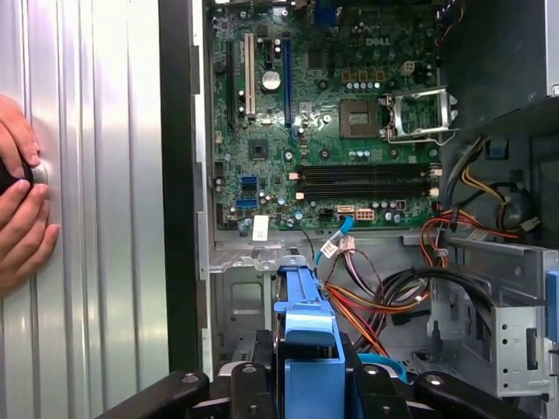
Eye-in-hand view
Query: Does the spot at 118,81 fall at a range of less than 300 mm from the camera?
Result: no
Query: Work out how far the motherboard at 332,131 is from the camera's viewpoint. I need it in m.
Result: Somewhere near 0.373 m.
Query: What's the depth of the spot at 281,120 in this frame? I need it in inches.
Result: The spot at 281,120 sits about 14.7 in away.
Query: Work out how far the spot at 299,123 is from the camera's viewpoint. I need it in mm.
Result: Approximately 372 mm.
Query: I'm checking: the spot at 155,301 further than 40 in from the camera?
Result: no
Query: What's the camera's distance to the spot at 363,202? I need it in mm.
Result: About 371 mm from the camera.
